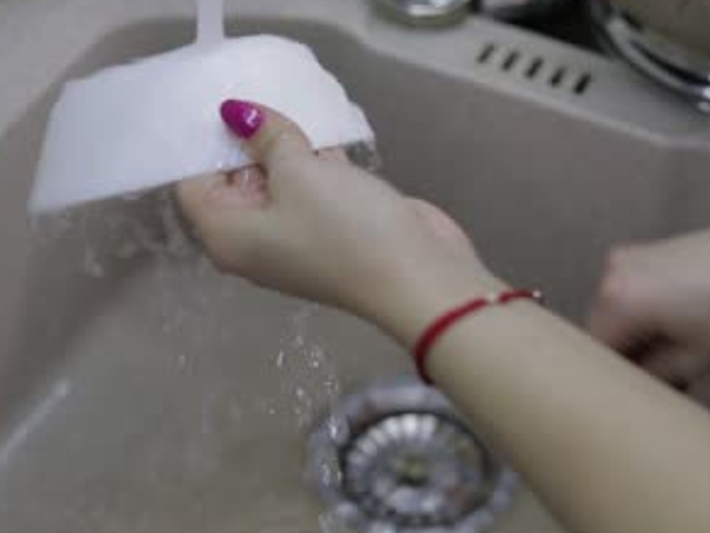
Query: Please, the length of the red string bracelet located at (x=458, y=317), in inches?
Result: Physically, the red string bracelet located at (x=458, y=317) is about 2 in in length.
Query: what is distance of the red string bracelet located at (x=458, y=317) to the camera
[inches]
Result: The range from the camera to the red string bracelet located at (x=458, y=317) is 31 in.
Query: Depth estimate for the sink drain strainer located at (x=407, y=468), please. [inches]
Result: Relative to the camera, the sink drain strainer located at (x=407, y=468) sits at a depth of 44 in.
